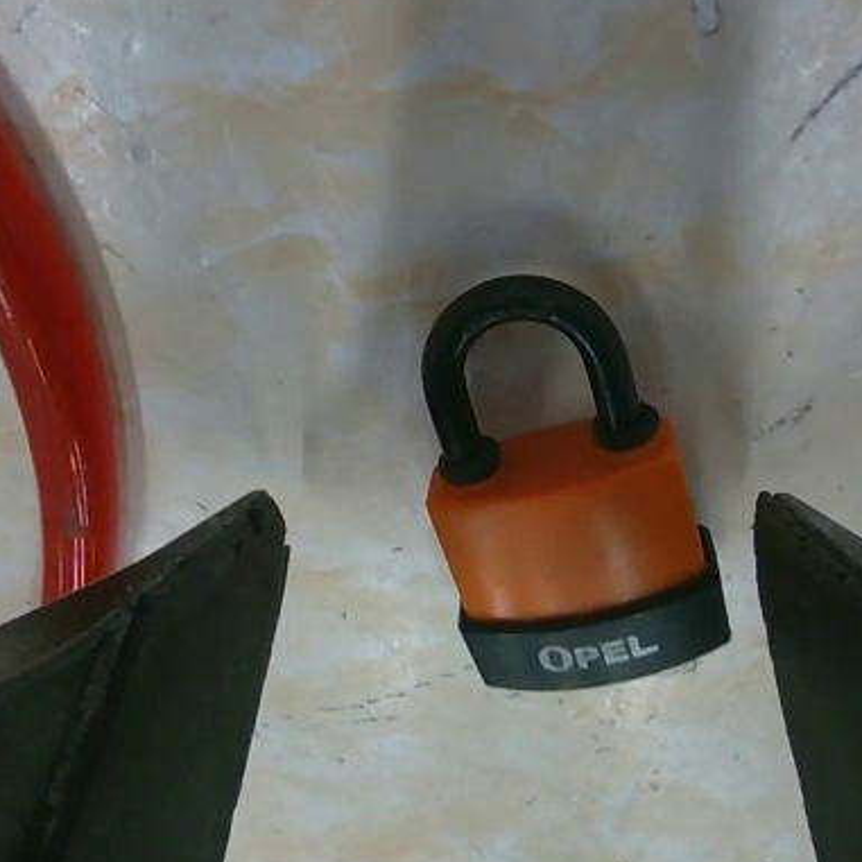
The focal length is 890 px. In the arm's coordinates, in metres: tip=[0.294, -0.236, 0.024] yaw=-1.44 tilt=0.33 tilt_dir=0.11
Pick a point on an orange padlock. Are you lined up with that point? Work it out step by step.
Orange padlock: at (573, 539)
Where the gripper would land: (521, 517)
Error right in the picture ~ 0.007 m
Error up in the picture ~ 0.003 m
Picture right, in the arm's axes = (cos(yaw), sin(yaw)) = (cos(-1.44), sin(-1.44)) = (0.130, -0.991)
Picture up, in the arm's axes = (-sin(yaw), cos(yaw)) = (0.991, 0.130)
Move = error right * picture right + error up * picture up = 0.007 * (0.130, -0.991) + 0.003 * (0.991, 0.130) = (0.004, -0.007) m
New position = tip + move = (0.294, -0.236) + (0.004, -0.007) = (0.298, -0.243) m
Length of the move = sqrt(0.004**2 + (-0.007)**2) = 0.008 m
Lined up (within 0.02 m)? 0.008 < 0.02, so yes
